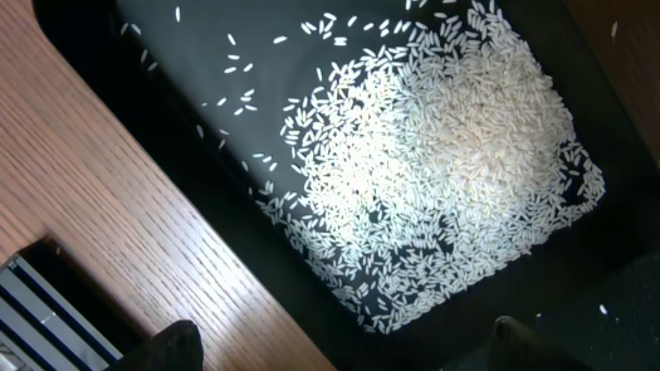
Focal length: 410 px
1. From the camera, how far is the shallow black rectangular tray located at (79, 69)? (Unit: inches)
around 8 inches
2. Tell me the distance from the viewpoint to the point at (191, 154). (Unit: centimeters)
around 23 centimeters
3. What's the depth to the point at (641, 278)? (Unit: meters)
around 0.23 meters
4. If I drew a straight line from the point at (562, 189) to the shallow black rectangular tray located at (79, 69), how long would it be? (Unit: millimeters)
around 254 millimeters
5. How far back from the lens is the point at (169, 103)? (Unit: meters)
around 0.23 meters
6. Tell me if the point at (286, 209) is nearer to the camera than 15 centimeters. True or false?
false
